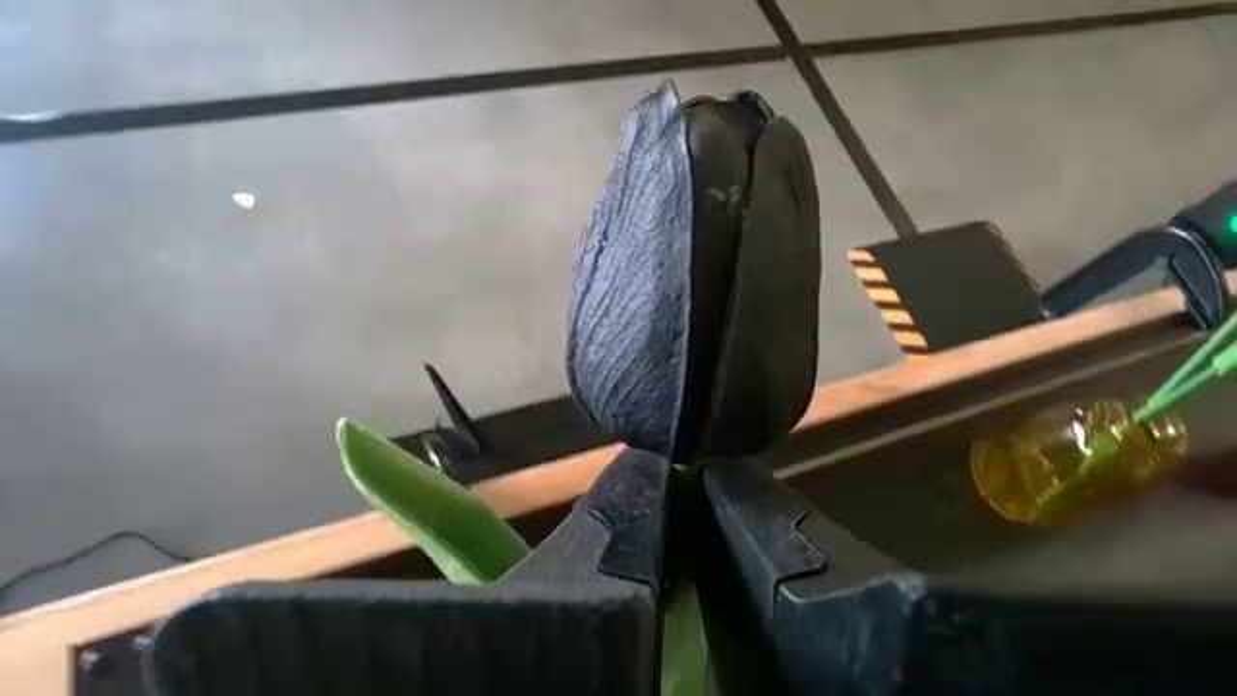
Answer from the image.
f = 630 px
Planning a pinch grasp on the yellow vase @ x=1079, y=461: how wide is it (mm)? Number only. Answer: 62
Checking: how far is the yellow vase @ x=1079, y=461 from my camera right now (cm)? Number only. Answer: 35.2
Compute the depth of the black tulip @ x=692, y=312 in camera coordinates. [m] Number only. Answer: 0.090
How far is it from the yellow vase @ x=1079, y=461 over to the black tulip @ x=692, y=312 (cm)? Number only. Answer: 36.8
